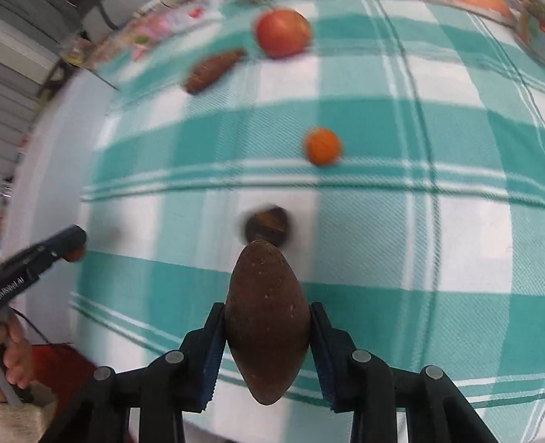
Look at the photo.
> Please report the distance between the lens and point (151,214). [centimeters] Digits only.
26.8
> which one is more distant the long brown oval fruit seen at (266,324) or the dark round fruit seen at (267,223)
dark round fruit
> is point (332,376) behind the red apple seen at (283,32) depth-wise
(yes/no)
no
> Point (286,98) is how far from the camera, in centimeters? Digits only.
24.4
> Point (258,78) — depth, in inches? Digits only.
10.5
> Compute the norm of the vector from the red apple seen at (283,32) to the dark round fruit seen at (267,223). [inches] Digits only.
8.4
